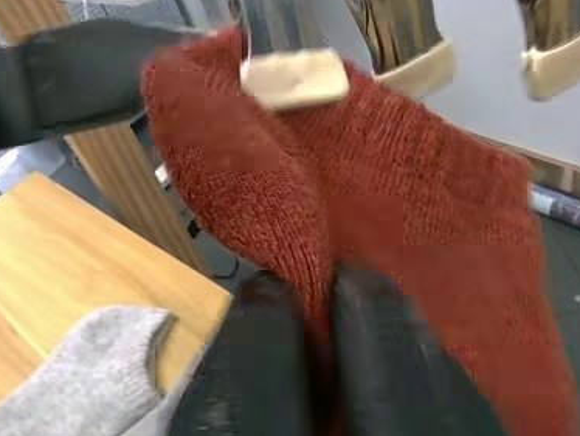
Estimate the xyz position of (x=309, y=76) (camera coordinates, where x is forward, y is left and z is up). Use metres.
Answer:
(0.117, -0.004, 0.027)

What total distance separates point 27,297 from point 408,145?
0.392 metres

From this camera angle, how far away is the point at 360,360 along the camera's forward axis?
0.071 m

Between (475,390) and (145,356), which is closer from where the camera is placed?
(475,390)

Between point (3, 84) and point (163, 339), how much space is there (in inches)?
9.73

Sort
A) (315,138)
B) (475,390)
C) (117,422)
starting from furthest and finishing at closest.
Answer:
(117,422), (315,138), (475,390)

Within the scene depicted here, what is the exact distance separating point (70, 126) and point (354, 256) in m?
0.076

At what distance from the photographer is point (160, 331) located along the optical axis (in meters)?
0.361

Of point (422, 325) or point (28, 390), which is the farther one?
point (28, 390)

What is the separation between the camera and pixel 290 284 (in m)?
0.086

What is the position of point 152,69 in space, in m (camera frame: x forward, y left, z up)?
(0.111, 0.025, 0.027)

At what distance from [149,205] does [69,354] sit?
0.590 feet

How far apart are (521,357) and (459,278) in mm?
18

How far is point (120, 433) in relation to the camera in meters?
0.319

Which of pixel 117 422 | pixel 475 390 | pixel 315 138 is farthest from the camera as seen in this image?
pixel 117 422

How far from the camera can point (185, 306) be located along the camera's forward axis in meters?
0.379

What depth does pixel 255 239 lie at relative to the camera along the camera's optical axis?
9.5 cm

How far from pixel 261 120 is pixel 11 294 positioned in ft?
1.332

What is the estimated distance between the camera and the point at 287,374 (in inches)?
2.66

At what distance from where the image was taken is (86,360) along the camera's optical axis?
36.0cm

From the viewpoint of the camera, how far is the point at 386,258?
0.117 m

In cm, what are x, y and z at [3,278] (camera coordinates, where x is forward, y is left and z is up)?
(46.7, 22.5, -4.8)
